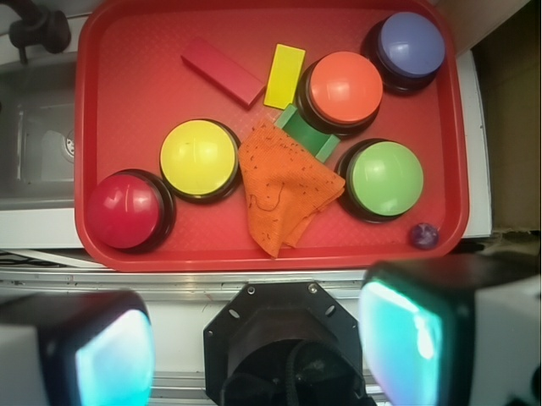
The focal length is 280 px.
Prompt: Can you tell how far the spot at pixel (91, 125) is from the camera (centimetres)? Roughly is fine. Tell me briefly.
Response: Maybe 29 cm.

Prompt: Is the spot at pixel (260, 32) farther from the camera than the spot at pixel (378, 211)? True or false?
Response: true

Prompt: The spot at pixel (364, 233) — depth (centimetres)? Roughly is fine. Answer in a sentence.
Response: It's roughly 29 cm from the lens.

